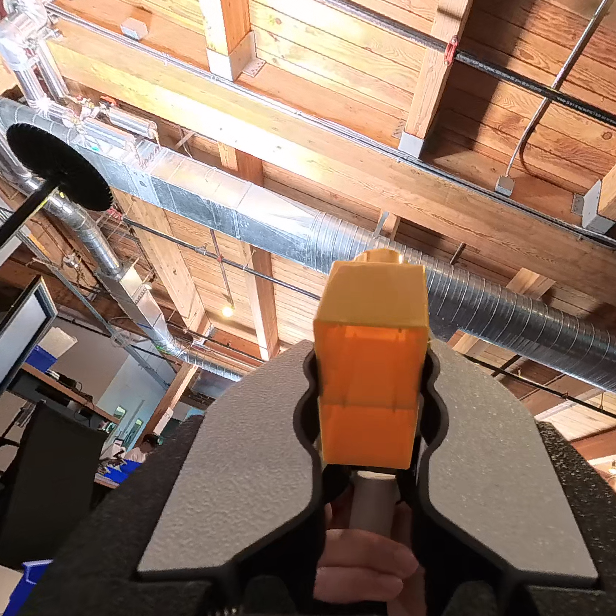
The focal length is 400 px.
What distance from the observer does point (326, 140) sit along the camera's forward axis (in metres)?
2.681

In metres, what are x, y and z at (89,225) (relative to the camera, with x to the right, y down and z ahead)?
(-1.992, -0.699, 4.416)

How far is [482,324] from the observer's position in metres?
2.678

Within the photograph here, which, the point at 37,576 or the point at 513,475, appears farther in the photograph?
the point at 37,576

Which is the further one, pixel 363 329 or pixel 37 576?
pixel 37 576

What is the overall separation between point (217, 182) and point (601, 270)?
2.588 meters

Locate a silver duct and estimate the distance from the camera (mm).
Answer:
(518,306), 2610 mm

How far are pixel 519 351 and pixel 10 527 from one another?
111.58 inches

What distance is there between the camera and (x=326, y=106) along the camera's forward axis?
2876 mm

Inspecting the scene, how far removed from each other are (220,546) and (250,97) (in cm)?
301.9

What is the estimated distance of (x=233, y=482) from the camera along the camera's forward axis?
76 millimetres

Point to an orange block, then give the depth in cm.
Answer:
[370, 384], 11.7 cm

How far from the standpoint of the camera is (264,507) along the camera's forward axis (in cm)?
6.9

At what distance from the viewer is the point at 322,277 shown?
4.615m

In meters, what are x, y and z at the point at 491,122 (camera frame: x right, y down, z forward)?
(1.155, -1.113, 2.535)

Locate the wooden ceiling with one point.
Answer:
[362, 20]

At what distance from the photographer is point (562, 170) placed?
254.1cm

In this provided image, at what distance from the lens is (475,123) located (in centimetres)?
259.5
